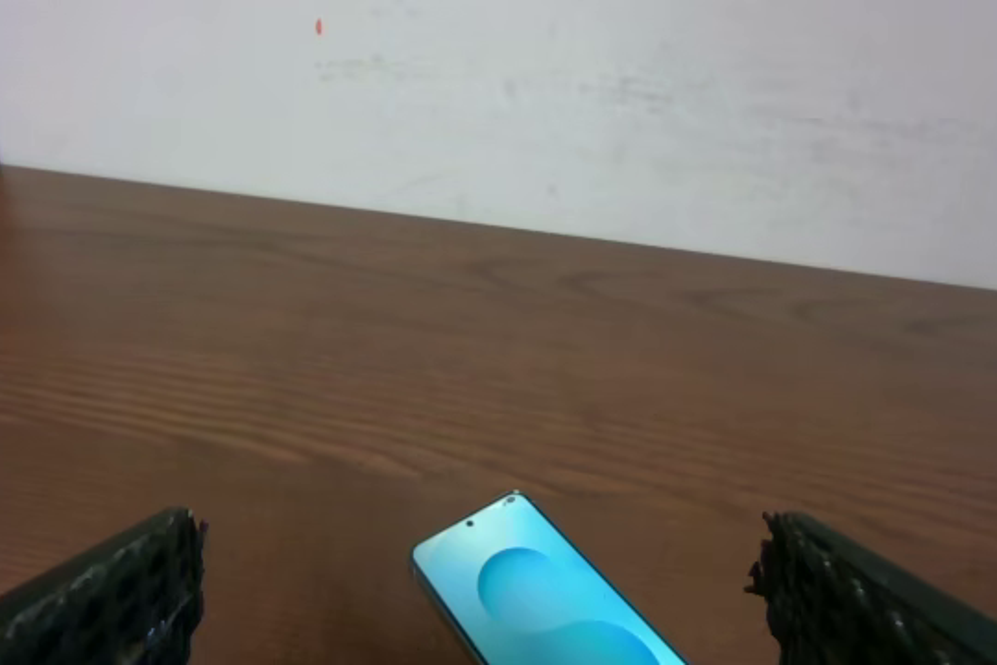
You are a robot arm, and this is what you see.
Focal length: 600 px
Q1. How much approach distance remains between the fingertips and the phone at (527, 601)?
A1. 10.9 cm.

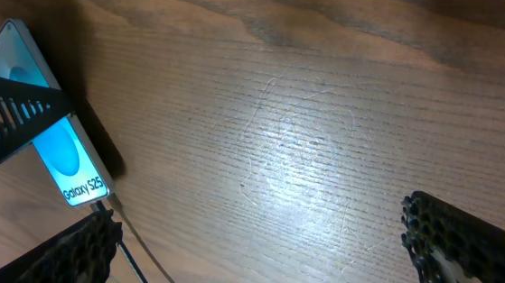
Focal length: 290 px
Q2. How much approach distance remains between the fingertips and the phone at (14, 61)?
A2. 13.9 cm.

